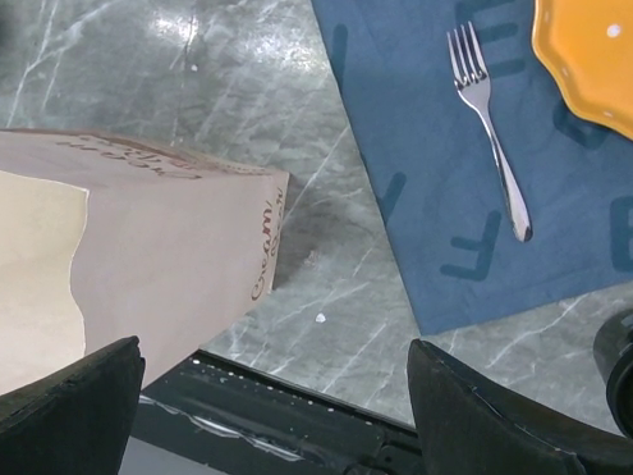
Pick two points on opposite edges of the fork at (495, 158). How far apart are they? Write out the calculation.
Physical span ≈ 16.6 cm
Edge pixels: (456, 30), (521, 241)
Span in the image = √((521 − 456)² + (241 − 30)²) = 221 px
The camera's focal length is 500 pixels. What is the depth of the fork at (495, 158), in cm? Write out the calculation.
Distance = focal length × physical span ÷ span in the image = 500 × 16.6 ÷ 221 = 37.6 cm
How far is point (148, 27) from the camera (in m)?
0.43
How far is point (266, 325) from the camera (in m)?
0.48
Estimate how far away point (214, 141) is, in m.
0.44
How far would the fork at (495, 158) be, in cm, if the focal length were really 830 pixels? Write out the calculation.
Distance = focal length × physical span ÷ span in the image = 830 × 16.6 ÷ 221 = 62.3 cm
